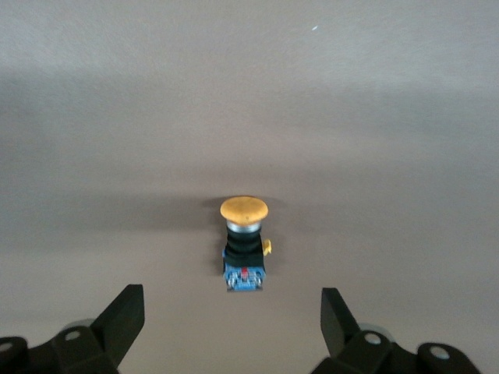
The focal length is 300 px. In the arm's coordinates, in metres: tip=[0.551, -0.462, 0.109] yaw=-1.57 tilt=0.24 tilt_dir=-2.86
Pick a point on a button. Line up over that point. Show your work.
Button: at (245, 243)
Going straight down, the gripper lands at: (231, 234)
Gap right in the picture ≈ 0.010 m
Gap up in the picture ≈ -0.008 m
Picture right, in the arm's axes = (cos(yaw), sin(yaw)) = (cos(-1.57), sin(-1.57)) = (0.001, -1.000)
Picture up, in the arm's axes = (-sin(yaw), cos(yaw)) = (1.000, 0.001)
Move = gap right × picture right + gap up × picture up = 0.010 × (0.001, -1.000) + (-0.008) × (1.000, 0.001) = (-0.008, -0.010) m
New position = tip + move = (0.551, -0.462) + (-0.008, -0.010) = (0.543, -0.472) m
Distance to move = √((-0.008)² + (-0.010)²) = 0.013 m
Lined up before moving (within 0.02 m)? 0.013 < 0.02, so yes
